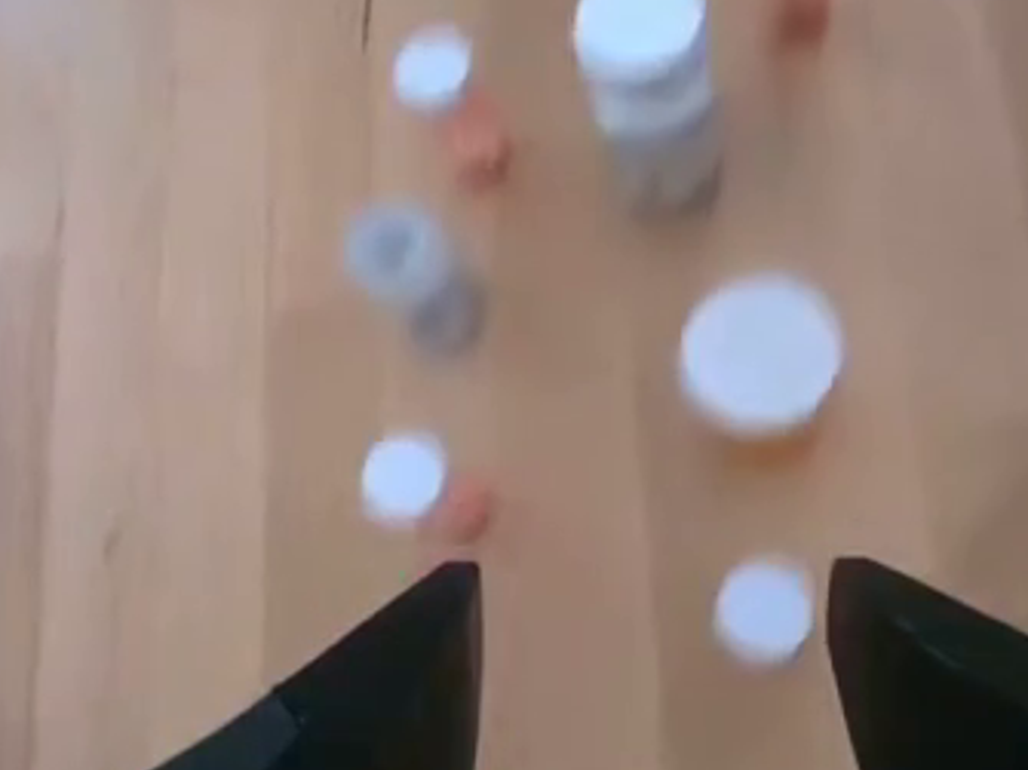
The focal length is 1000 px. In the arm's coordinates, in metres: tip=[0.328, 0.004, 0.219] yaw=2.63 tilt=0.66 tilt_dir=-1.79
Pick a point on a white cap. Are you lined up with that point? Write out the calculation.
White cap: at (765, 332)
Going straight down, the gripper lands at: (748, 672)
Error right in the picture ≈ 0.012 m
Error up in the picture ≈ 0.091 m
Picture right, in the arm's axes = (cos(yaw), sin(yaw)) = (cos(2.63), sin(2.63)) = (-0.872, 0.490)
Picture up, in the arm's axes = (-sin(yaw), cos(yaw)) = (-0.490, -0.872)
Move = error right * picture right + error up * picture up = 0.012 * (-0.872, 0.490) + 0.091 * (-0.490, -0.872) = (-0.055, -0.073) m
Goal = tip + move = (0.328, 0.004) + (-0.055, -0.073) = (0.273, -0.069) m
Length of the move = sqrt((-0.055)^2 + (-0.073)^2) = 0.091 m
Lined up (within 0.02 m)? 0.091 >= 0.02, so no
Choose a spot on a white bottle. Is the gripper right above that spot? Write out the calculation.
White bottle: at (642, 4)
Going straight down, the gripper lands at: (748, 672)
Error right in the picture ≈ -0.018 m
Error up in the picture ≈ 0.188 m
Picture right, in the arm's axes = (cos(yaw), sin(yaw)) = (cos(2.63), sin(2.63)) = (-0.872, 0.490)
Picture up, in the arm's axes = (-sin(yaw), cos(yaw)) = (-0.490, -0.872)
Move = error right * picture right + error up * picture up = -0.018 * (-0.872, 0.490) + 0.188 * (-0.490, -0.872) = (-0.076, -0.173) m
Goal = tip + move = (0.328, 0.004) + (-0.076, -0.173) = (0.252, -0.169) m
Length of the move = sqrt((-0.076)^2 + (-0.173)^2) = 0.189 m
Lined up (within 0.02 m)? 0.189 >= 0.02, so no
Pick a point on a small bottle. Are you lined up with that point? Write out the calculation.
Small bottle: at (403, 262)
Going straight down, the gripper lands at: (748, 672)
Error right in the picture ≈ -0.099 m
Error up in the picture ≈ 0.126 m
Picture right, in the arm's axes = (cos(yaw), sin(yaw)) = (cos(2.63), sin(2.63)) = (-0.872, 0.490)
Picture up, in the arm's axes = (-sin(yaw), cos(yaw)) = (-0.490, -0.872)
Move = error right * picture right + error up * picture up = -0.099 * (-0.872, 0.490) + 0.126 * (-0.490, -0.872) = (0.025, -0.158) m
Goal = tip + move = (0.328, 0.004) + (0.025, -0.158) = (0.353, -0.154) m
Length of the move = sqrt(0.025^2 + (-0.158)^2) = 0.160 m
Lined up (within 0.02 m)? 0.160 >= 0.02, so no
